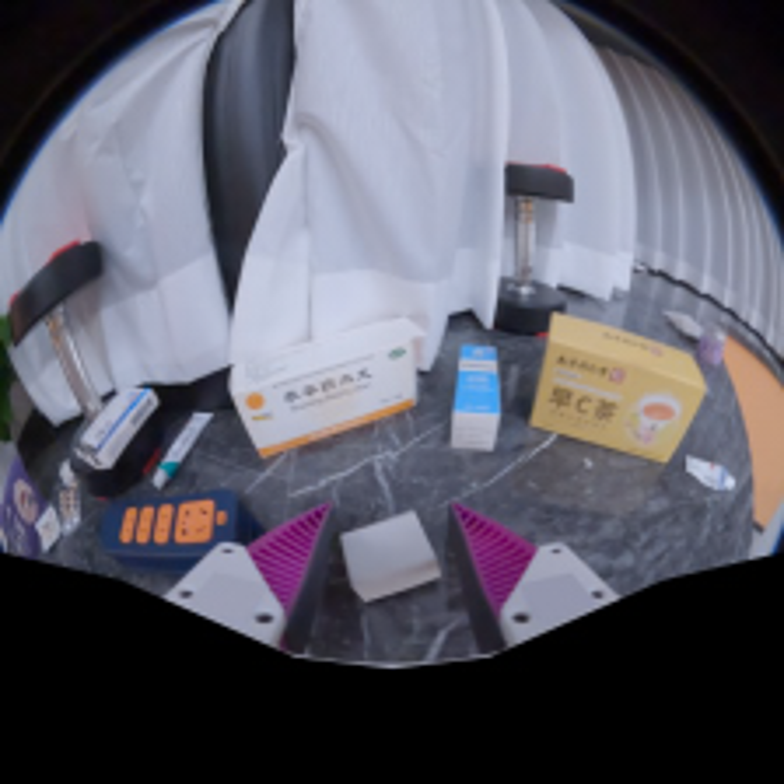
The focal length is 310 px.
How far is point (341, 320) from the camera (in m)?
0.301
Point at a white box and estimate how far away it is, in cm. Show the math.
Position in the image: (306, 393)
Opposite edges: (238, 415), (414, 356)
Span in pixels = √((414 − 238)² + (415 − 356)²) = 186 px
True span ≈ 17.1 cm
Distance = focal length × true span ÷ span in pixels = 310 × 17.1 ÷ 186 = 28.5 cm
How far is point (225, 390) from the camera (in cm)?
31.2
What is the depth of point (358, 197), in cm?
23.4
